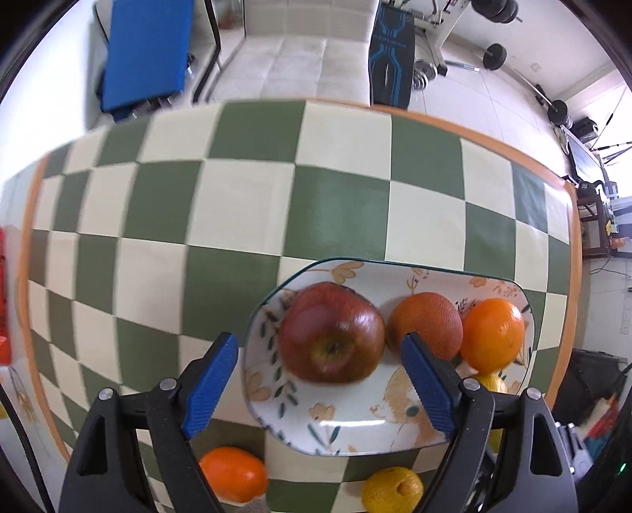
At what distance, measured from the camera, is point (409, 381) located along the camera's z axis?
176 mm

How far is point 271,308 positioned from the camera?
15.3cm

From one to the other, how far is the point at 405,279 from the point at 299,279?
0.074m

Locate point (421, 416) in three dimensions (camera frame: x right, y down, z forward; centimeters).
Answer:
(9.3, 13.3, 17.4)

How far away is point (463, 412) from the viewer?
0.197ft

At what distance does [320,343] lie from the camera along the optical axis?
11.6cm

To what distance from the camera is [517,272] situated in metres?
0.195

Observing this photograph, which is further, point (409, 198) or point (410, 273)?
point (409, 198)

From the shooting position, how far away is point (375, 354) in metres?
0.120

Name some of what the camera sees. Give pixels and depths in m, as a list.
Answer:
- plate [354,427]: 0.168 m
- apple [331,332]: 0.116 m

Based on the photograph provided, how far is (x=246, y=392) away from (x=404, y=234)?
6.61 inches

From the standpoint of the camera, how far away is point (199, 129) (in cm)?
17.4

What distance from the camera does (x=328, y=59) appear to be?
49.0 cm

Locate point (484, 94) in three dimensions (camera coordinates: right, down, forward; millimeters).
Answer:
(1106, -1149, 997)

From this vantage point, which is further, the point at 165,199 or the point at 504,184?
the point at 504,184

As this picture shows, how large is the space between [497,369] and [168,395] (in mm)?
213

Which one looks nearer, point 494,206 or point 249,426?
point 249,426

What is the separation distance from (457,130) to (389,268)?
18.8 cm
